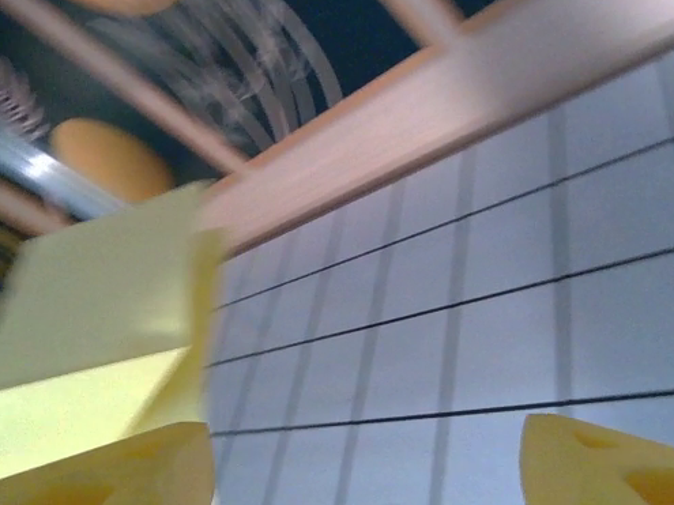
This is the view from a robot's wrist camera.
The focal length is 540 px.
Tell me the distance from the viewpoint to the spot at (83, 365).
That's 19.4 cm.
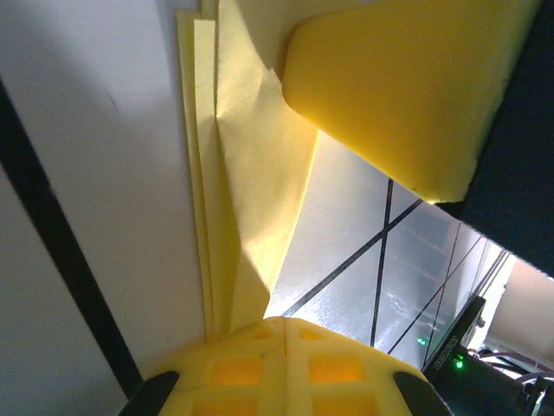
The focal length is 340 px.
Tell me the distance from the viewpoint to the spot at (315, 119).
That's 6.6 cm.
